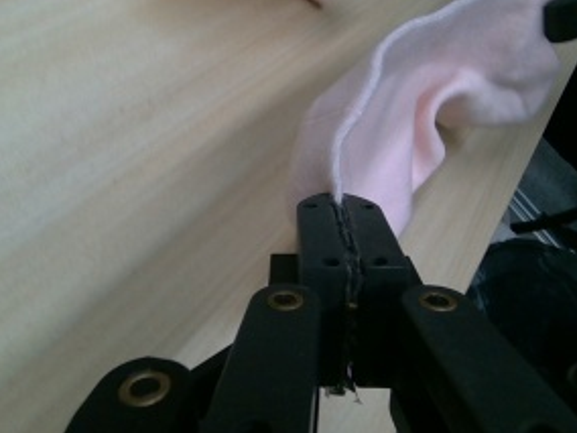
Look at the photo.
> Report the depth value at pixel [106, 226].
5.7 in.
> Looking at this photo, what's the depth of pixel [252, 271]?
I'd say 6.3 in.
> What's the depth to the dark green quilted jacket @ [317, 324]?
This photo doesn't show any dark green quilted jacket.
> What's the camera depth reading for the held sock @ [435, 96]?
It's 7.2 in away.
